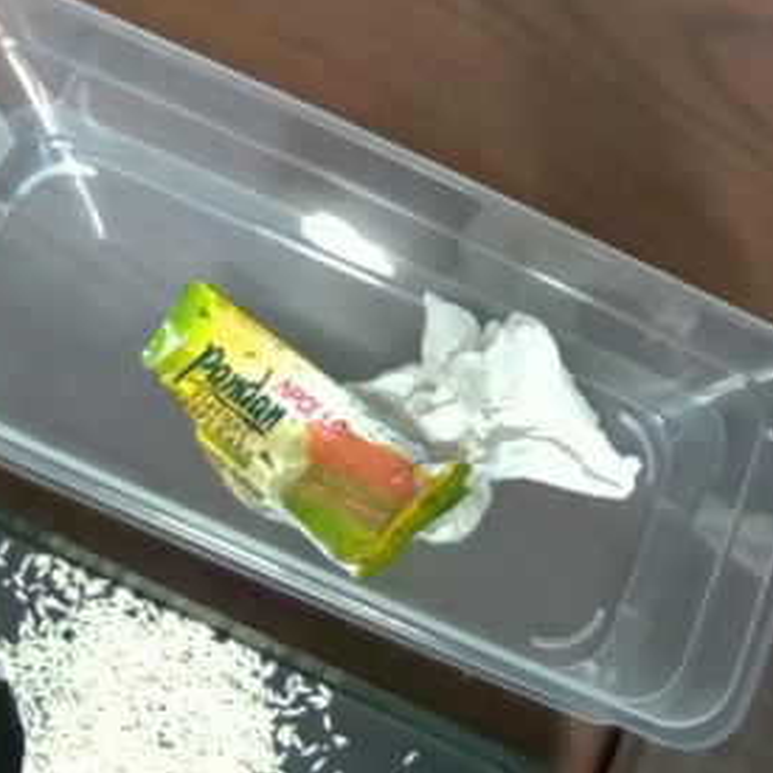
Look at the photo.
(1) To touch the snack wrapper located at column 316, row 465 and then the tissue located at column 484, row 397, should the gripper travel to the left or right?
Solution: right
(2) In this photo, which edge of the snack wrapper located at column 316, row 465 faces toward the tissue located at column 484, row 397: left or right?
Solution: right
